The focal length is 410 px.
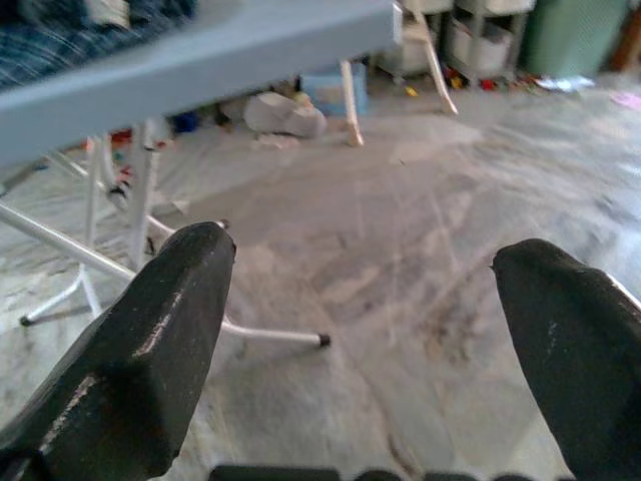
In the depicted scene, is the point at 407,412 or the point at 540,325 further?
the point at 407,412

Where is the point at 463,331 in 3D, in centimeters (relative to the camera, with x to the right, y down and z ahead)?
(33.4, 21.5, 94.9)

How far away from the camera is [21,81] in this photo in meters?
0.314

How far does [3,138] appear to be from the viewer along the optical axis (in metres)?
0.301

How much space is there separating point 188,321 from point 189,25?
45.0 cm

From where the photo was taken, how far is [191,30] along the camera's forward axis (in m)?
0.417

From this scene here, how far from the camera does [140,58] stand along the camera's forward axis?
14.02 inches

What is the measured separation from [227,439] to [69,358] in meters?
0.857

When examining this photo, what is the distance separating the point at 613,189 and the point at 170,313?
5.155 ft

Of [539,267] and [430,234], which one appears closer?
[539,267]

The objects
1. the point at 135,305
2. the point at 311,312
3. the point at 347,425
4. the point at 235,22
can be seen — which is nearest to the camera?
the point at 135,305

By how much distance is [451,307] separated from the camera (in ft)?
3.279

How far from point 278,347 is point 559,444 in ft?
2.982

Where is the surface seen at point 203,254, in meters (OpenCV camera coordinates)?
(-0.023, 0.003, 0.080)

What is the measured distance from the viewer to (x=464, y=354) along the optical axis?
0.907 m

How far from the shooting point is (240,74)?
1.266 ft

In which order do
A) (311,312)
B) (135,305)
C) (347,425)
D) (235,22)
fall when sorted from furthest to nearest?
1. (311,312)
2. (347,425)
3. (235,22)
4. (135,305)

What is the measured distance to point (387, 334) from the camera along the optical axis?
3.143 ft

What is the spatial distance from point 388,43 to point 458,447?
0.717 metres

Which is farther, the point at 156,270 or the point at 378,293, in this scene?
the point at 378,293

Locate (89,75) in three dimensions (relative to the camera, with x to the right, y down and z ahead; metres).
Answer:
(-0.188, -0.133, 0.328)

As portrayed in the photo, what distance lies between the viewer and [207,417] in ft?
2.769

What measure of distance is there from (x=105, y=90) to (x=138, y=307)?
0.326 m
